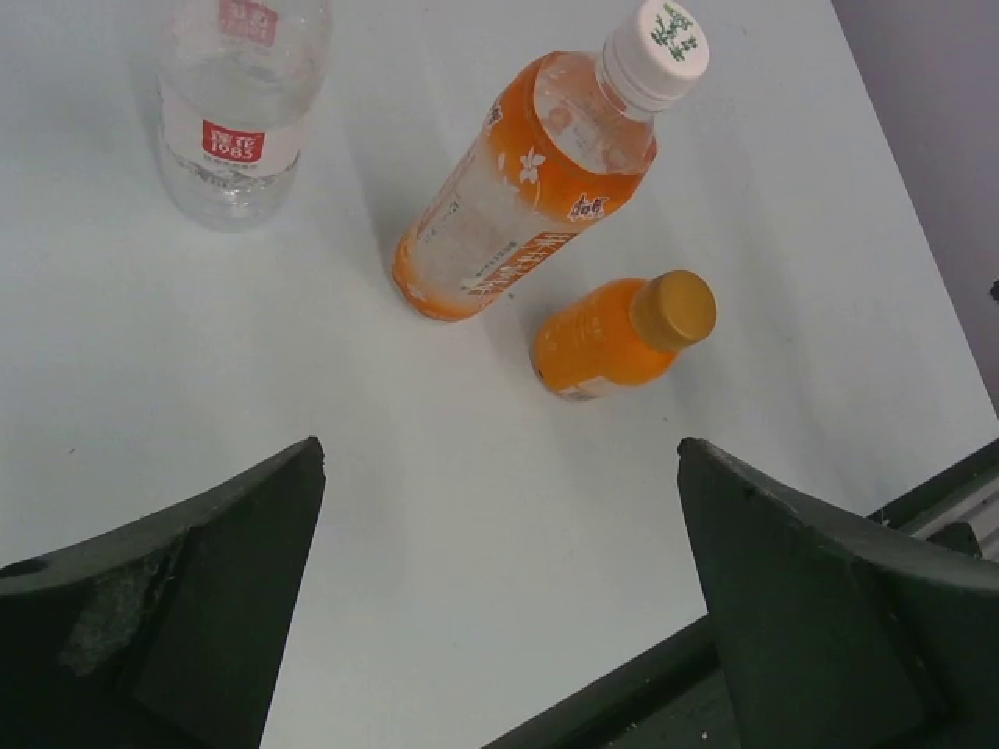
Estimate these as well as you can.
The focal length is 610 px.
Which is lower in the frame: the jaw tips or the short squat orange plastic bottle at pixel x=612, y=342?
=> In the frame, the jaw tips appear lower than the short squat orange plastic bottle at pixel x=612, y=342.
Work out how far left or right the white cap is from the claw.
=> Lining my fingers up with the white cap takes a sideways move of 0.050 m right.
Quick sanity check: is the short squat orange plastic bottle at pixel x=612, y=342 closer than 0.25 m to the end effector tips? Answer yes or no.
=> yes
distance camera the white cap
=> The distance between the lens and the white cap is 0.188 m.
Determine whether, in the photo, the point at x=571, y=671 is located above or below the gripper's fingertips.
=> The point at x=571, y=671 appears below the gripper's fingertips in the photo.
